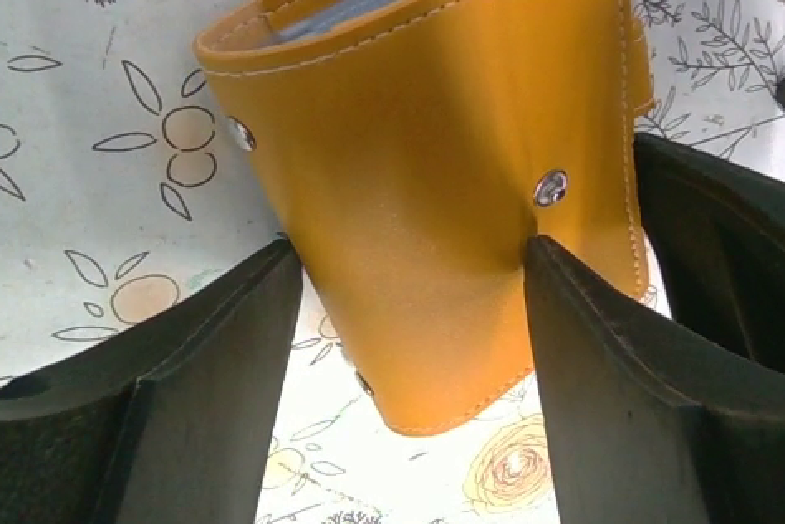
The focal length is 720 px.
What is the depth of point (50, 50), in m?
0.116
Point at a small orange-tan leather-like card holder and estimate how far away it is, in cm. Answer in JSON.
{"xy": [428, 78], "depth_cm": 11.5}
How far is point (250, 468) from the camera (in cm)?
11.3
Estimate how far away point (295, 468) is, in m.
0.175
